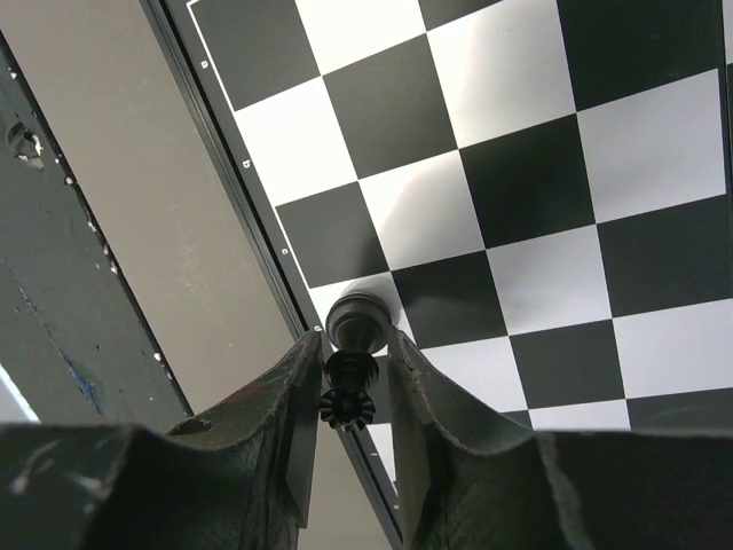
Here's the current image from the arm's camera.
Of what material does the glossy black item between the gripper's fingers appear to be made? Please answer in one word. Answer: Plastic
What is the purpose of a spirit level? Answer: A spirit level is used to check whether a surface is perfectly horizontal or vertical.
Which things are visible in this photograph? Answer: The photograph shows a chessboard, a black chess piece, the dark fingers of a gripper, a greyish-beige surface and a dark, scuffed surface at the left.
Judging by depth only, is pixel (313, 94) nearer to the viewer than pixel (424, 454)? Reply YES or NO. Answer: NO
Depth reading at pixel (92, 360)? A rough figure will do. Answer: In this image, the depth of pixel (92, 360) is roughly 257 millimetres.
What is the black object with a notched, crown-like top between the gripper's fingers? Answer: It is a black chess piece that appears to be a queen.
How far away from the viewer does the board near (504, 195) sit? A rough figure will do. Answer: Measured from the camera, the board near (504, 195) is 146 millimetres away.
